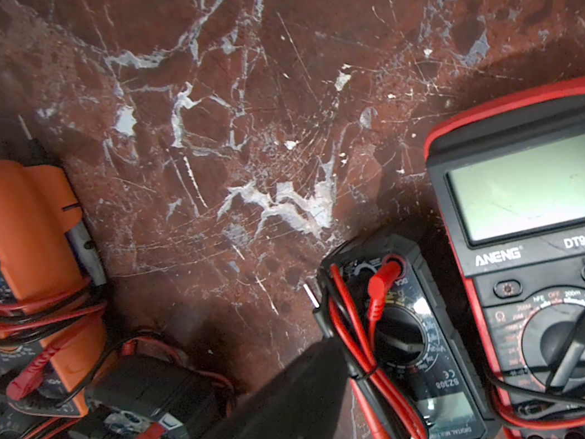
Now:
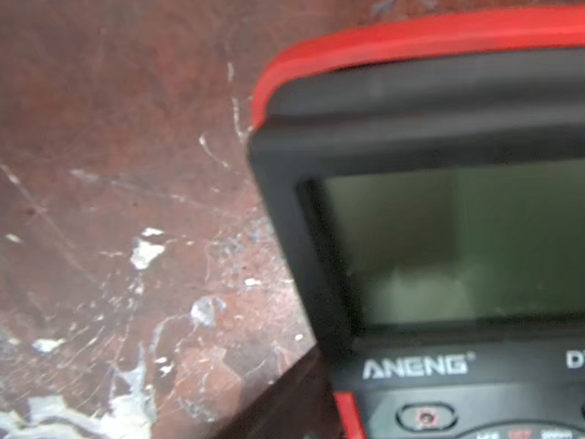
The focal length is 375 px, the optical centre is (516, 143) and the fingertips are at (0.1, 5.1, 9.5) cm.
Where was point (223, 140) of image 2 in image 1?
[382, 7]
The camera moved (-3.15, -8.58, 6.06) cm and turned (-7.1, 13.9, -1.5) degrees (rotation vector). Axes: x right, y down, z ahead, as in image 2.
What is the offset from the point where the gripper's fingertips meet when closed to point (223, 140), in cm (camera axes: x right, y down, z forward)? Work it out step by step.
Same point in image 1: (382, 7)
Lens distortion: small, but non-square pixels can throw off triangulation
Depth ≈ 9.4 cm
Right of the camera = (x - centre x) · depth / focal length = (223 - 516) · 9.4 / 375 = -7.3 cm
Down from the camera = (y - centre y) · depth / focal length = (140 - 143) · 9.4 / 375 = -0.1 cm
From the fingertips = (right, down, depth) - fingertips = (-7.3, -0.1, 9.4) - (0.1, 5.1, 9.5) = (-7.4, -5.2, -0.1) cm
Between the fingers? no
